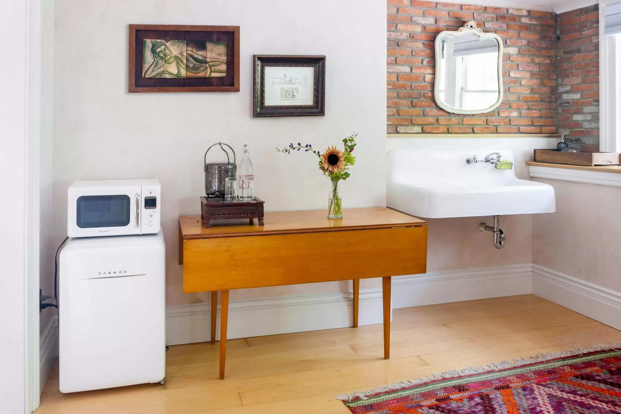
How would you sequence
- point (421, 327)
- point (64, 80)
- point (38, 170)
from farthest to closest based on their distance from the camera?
1. point (421, 327)
2. point (64, 80)
3. point (38, 170)

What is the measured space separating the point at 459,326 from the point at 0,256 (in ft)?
8.13

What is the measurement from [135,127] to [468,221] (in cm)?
229

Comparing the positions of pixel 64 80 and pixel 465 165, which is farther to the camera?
pixel 465 165

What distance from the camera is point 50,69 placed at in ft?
8.55

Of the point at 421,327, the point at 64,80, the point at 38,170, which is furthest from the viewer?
the point at 421,327

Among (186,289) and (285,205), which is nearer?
(186,289)

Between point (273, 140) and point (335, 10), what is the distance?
2.73 ft

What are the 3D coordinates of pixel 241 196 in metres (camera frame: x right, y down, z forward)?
(-0.35, -0.06, 2.70)

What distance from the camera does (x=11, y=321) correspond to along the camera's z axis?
2.14 metres

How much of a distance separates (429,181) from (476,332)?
1.01 meters

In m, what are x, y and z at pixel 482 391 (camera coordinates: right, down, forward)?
(0.78, 0.83, 2.39)

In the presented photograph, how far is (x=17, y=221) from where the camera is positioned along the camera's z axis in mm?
2135

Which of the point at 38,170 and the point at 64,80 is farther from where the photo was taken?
the point at 64,80

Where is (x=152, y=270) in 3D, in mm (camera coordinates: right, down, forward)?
(-707, 281, 2369)

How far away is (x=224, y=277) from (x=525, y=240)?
2465 millimetres

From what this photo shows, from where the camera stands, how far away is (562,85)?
3820mm

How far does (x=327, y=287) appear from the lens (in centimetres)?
321

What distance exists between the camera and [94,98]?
2.73 m

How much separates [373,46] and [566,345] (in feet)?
6.62

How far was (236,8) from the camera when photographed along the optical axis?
9.45 feet

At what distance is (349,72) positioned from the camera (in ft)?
10.2

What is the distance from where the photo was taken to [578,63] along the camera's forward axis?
3.69 m
